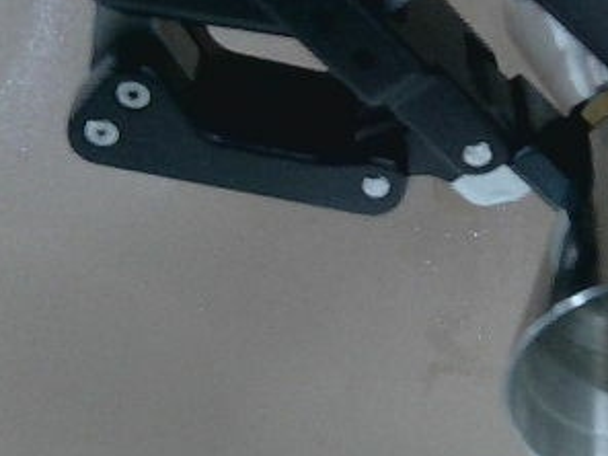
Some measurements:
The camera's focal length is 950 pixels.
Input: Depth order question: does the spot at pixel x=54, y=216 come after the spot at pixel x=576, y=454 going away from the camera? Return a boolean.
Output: true
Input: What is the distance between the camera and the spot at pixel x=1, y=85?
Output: about 40.2 centimetres
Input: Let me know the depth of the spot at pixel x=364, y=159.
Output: about 16.0 centimetres
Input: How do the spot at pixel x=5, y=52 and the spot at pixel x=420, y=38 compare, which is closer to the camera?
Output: the spot at pixel x=420, y=38
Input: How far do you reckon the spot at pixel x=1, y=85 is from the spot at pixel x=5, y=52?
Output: about 1.4 centimetres
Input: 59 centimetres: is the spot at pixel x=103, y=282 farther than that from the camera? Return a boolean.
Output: false
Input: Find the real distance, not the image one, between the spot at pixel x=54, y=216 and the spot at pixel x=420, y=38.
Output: about 30.0 centimetres
